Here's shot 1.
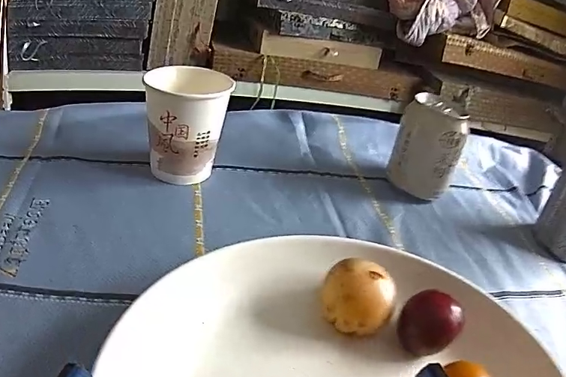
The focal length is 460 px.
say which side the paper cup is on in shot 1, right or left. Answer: Left.
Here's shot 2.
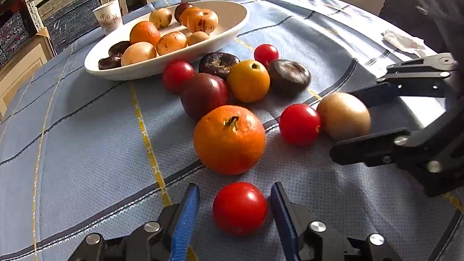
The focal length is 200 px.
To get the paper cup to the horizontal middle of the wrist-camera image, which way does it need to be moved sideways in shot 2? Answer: Right.
